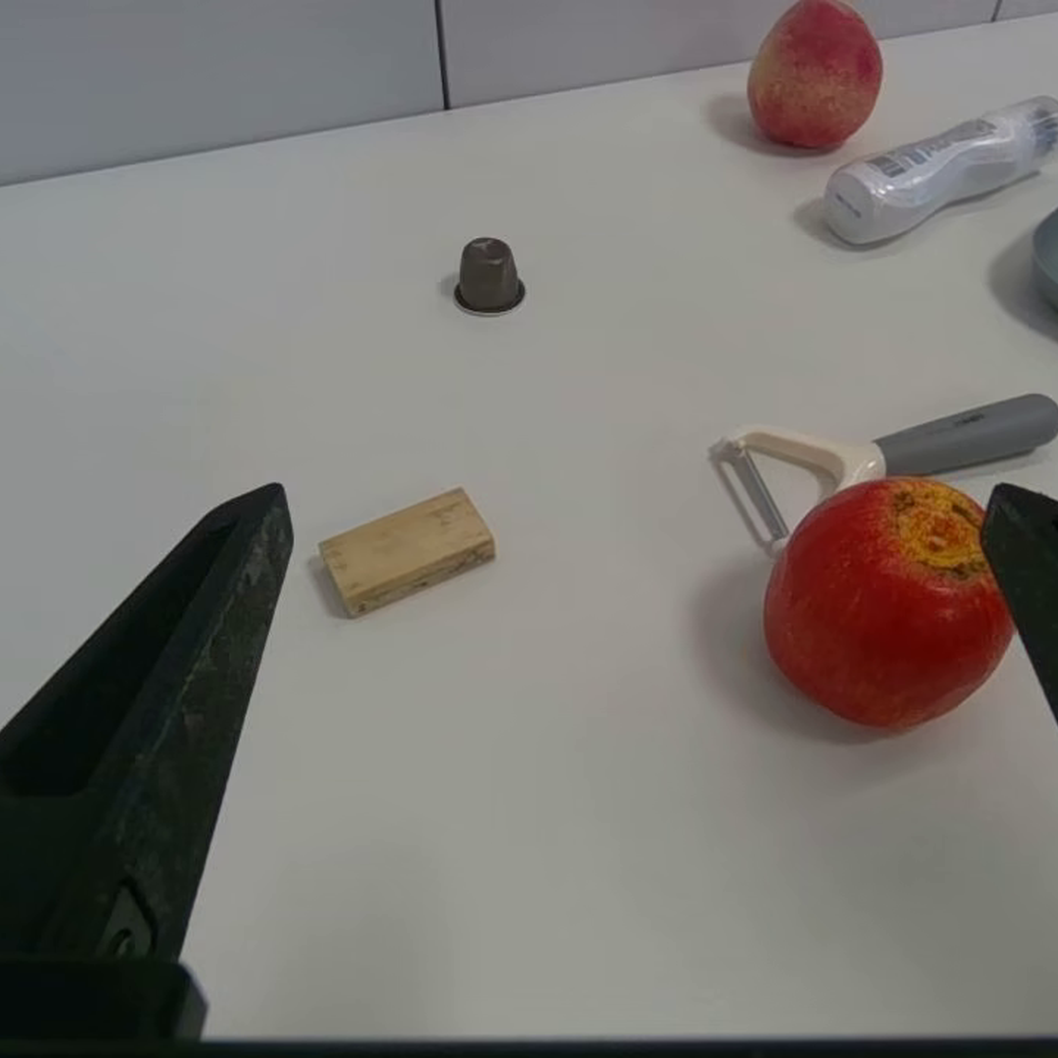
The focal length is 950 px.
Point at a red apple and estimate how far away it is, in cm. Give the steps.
Location: (888, 626)
Edge pixels: (852, 487), (913, 727)
Size in the image = √((913 − 852)² + (727 − 487)²) = 248 px
True size ≈ 7.8 cm
Depth = focal length × true size ÷ size in the image = 950 × 7.8 ÷ 248 = 29.9 cm
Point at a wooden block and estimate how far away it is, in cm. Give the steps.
Location: (418, 545)
Edge pixels: (333, 581), (483, 520)
Size in the image = √((483 − 333)² + (581 − 520)²) = 162 px
True size ≈ 6.0 cm
Depth = focal length × true size ÷ size in the image = 950 × 6.0 ÷ 162 = 35.2 cm
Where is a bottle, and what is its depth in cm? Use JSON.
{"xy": [888, 188], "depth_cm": 47.3}
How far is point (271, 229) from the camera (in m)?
0.51
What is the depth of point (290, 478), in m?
0.40
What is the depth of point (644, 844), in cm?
29.7
